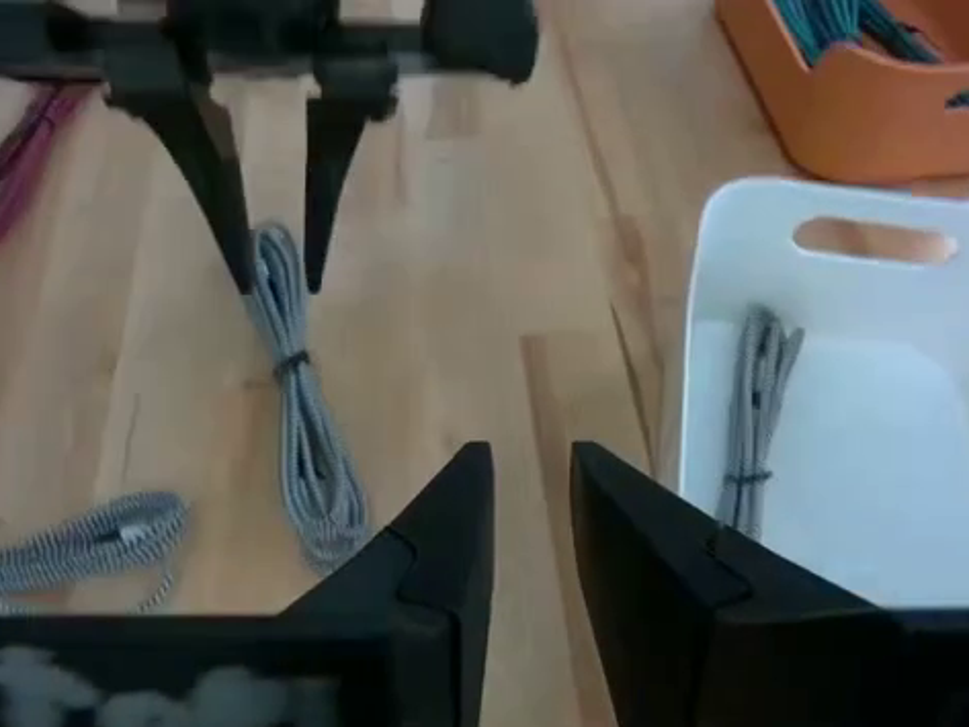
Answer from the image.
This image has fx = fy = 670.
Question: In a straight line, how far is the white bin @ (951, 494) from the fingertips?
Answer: 222 mm.

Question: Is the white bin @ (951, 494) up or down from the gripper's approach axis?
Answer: Down.

